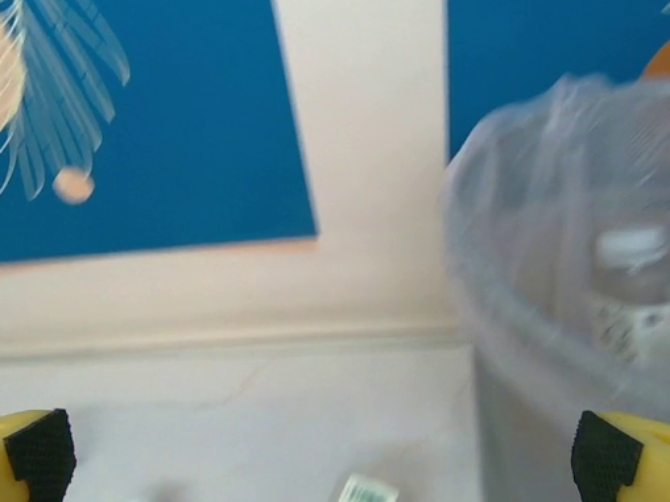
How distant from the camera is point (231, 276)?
548 millimetres

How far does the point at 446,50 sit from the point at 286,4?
0.125 metres

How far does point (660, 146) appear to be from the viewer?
0.336 metres

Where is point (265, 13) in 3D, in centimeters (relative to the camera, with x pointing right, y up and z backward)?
(-5.2, 17.8, -38.5)

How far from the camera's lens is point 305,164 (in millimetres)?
462

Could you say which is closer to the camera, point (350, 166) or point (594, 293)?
point (594, 293)

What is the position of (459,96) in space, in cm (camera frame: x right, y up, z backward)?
(10.0, 12.4, -42.0)

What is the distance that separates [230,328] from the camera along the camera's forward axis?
0.595 m

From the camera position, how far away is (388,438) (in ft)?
1.552

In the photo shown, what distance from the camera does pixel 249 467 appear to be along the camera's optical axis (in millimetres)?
467

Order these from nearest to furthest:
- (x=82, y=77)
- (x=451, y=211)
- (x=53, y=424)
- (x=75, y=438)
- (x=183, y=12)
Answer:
(x=53, y=424)
(x=451, y=211)
(x=183, y=12)
(x=82, y=77)
(x=75, y=438)

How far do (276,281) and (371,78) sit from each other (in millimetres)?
236

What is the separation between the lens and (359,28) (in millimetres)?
390

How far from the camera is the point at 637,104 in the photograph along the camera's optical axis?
0.328 meters

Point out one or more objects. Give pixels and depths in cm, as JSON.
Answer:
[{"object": "bottle", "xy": [649, 312], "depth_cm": 34.0}, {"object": "bin", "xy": [517, 332], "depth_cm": 20.2}]

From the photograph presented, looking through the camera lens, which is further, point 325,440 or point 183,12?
point 325,440

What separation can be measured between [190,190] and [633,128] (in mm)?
359

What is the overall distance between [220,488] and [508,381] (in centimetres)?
33.2
